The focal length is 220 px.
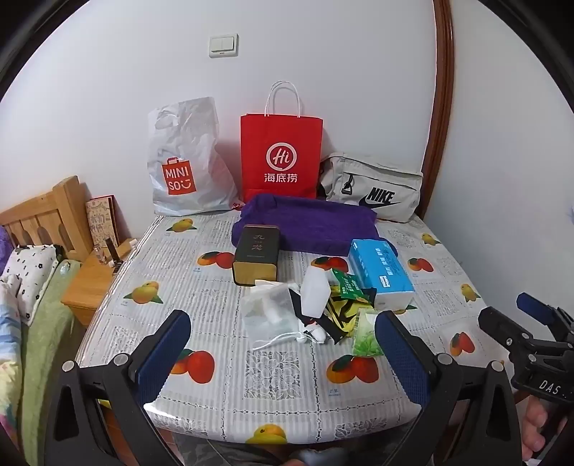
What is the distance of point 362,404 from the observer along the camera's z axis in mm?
238

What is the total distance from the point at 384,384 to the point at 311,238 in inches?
13.10

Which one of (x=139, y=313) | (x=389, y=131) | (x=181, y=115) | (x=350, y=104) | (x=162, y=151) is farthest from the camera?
(x=389, y=131)

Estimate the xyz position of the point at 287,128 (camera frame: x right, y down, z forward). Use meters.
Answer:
(0.010, -0.329, 0.536)

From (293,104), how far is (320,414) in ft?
2.534

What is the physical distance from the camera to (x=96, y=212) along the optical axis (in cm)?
65.7

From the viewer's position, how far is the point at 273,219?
23.65 inches

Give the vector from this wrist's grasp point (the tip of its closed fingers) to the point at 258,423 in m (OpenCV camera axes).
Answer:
(-0.031, 0.189, 0.085)

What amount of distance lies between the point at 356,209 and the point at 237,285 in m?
0.425

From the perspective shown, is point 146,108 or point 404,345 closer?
point 404,345

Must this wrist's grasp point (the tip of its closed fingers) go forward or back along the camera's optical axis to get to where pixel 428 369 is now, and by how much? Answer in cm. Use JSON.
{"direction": "back", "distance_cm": 7.1}

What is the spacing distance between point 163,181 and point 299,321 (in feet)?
1.630

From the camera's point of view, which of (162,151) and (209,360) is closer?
(209,360)

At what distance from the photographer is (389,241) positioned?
562 millimetres

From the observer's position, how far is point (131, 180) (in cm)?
66.2

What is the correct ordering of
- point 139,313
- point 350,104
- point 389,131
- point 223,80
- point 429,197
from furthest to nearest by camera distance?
point 429,197
point 389,131
point 350,104
point 223,80
point 139,313

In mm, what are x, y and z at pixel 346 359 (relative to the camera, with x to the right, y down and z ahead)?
(96, 170, 299)

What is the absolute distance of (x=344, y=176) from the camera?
0.630m

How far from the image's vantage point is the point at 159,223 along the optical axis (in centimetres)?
56.2

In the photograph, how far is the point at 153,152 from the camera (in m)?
0.460

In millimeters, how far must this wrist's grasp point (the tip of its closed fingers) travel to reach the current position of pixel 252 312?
234

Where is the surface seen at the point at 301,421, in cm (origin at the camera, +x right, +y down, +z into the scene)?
(2.3, 22.4, 22.1)

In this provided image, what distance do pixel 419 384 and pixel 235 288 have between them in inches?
14.74

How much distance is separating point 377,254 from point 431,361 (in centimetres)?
37.8

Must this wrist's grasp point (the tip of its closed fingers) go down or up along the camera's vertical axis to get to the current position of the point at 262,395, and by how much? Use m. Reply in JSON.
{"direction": "down", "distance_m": 0.163}

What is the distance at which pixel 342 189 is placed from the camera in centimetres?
63.5

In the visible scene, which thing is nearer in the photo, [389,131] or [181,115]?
[181,115]
